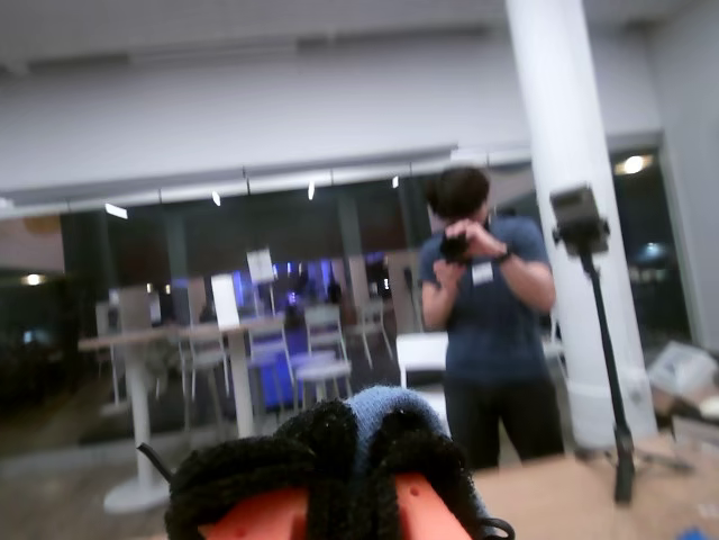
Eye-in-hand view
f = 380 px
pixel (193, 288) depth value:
3.26m
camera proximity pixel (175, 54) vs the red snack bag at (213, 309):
not found
